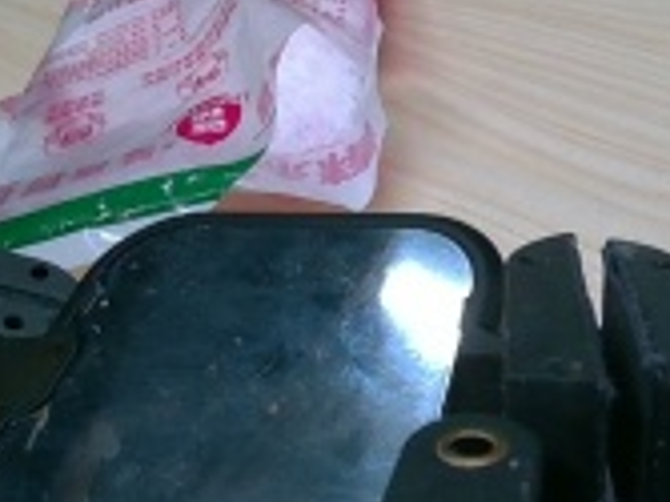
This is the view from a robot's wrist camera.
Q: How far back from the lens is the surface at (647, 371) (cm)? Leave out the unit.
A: 7.5
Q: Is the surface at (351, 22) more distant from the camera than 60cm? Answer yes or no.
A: no
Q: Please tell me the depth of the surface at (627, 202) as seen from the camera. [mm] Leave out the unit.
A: 255
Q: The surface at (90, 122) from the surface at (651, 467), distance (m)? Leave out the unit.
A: 0.244
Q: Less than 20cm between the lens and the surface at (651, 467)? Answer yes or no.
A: yes
